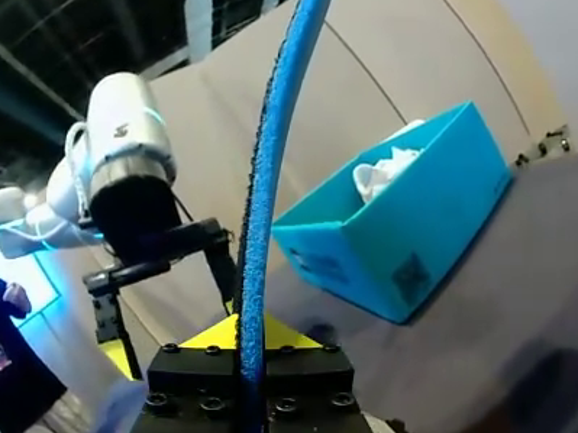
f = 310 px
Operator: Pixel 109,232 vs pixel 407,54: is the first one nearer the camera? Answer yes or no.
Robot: yes
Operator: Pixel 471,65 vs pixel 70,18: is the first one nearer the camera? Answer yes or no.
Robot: yes
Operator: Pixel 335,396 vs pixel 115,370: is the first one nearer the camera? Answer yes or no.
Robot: yes
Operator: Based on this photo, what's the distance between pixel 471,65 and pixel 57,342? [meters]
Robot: They're about 3.38 m apart.
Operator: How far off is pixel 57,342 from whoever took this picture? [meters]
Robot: I'd estimate 1.51 m.
